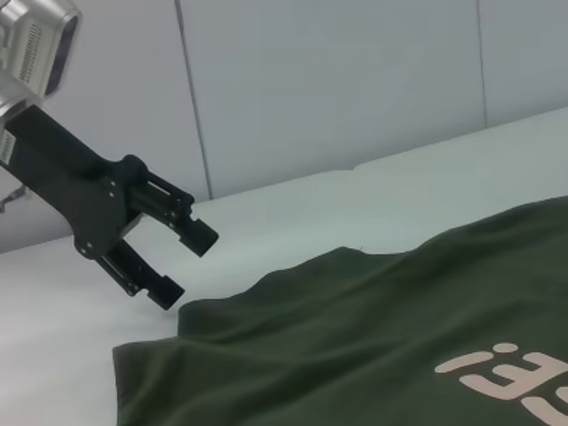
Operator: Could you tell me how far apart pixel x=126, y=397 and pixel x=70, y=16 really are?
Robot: About 11.3 in apart.
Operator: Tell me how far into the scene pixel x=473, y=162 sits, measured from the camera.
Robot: I'd say 36.7 in.
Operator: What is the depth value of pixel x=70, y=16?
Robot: That's 24.7 in.
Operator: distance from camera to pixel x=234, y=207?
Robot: Roughly 35.4 in.
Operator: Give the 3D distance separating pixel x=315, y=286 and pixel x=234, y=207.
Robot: My estimate is 11.7 in.
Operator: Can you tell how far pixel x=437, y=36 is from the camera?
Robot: The camera is 41.6 in from pixel x=437, y=36.
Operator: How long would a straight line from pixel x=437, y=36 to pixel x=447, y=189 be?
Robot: ~11.3 in
